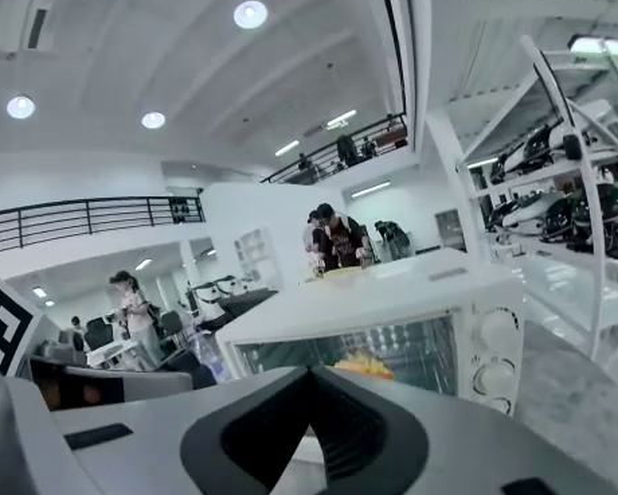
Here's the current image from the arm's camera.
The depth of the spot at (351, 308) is 0.8 ft.
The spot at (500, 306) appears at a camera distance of 0.5 ft.
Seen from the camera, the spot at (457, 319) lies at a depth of 0.6 ft.
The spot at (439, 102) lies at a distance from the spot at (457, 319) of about 10.2 ft.
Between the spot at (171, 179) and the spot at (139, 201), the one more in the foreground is the spot at (139, 201).
